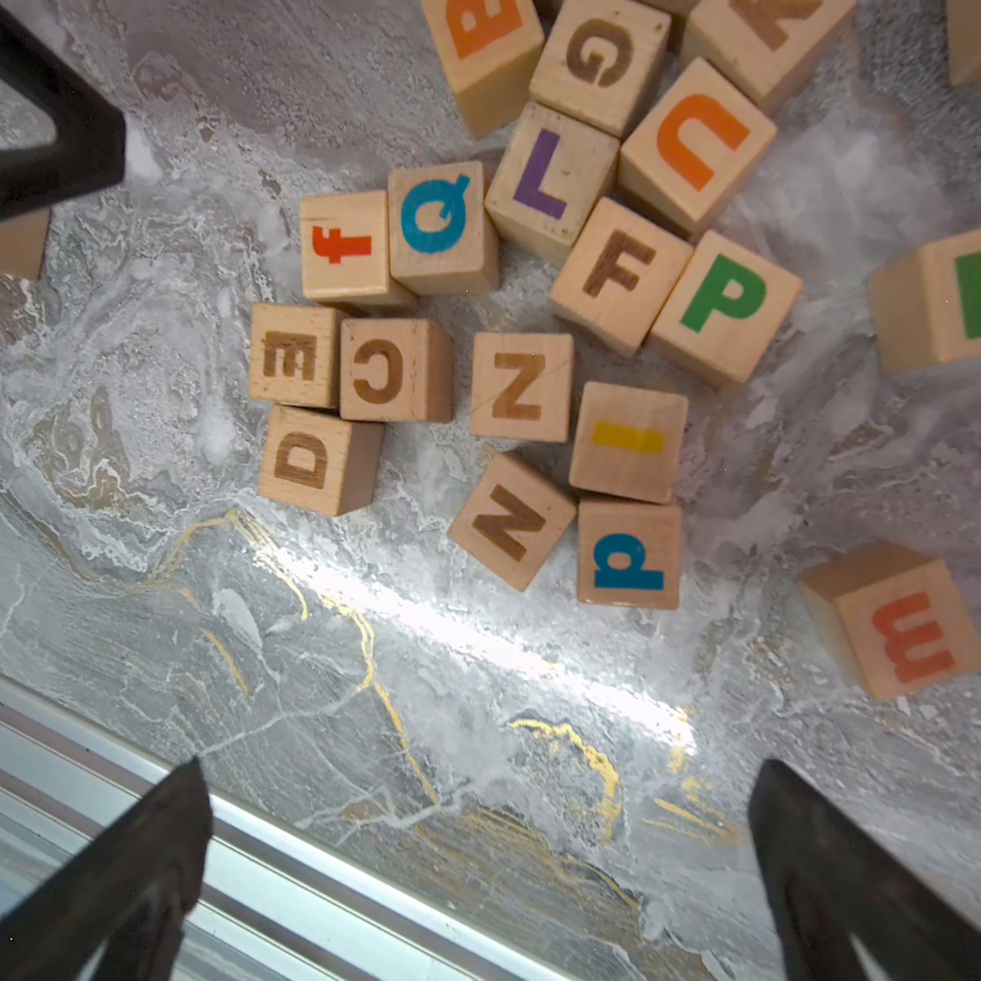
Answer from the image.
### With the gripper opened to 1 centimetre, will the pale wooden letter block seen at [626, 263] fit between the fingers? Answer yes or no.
no

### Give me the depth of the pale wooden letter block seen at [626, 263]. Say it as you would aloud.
sixteen centimetres

